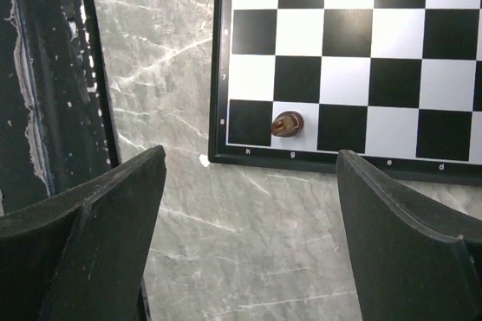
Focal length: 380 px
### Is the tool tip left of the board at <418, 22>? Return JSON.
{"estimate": true}

